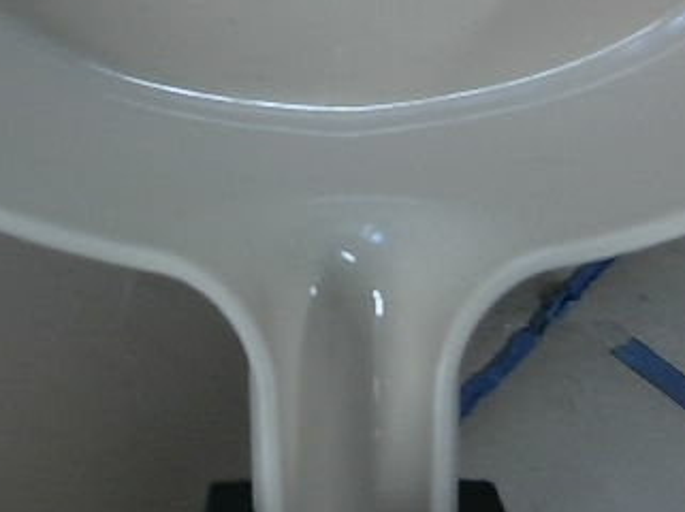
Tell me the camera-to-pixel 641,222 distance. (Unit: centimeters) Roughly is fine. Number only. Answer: 14
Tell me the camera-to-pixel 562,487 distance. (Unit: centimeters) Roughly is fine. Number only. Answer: 39
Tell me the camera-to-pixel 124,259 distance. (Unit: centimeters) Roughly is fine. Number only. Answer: 14
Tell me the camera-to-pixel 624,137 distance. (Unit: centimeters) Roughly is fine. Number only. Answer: 17
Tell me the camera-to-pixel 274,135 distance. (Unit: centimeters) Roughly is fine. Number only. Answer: 19
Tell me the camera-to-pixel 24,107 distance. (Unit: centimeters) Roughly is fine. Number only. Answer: 18
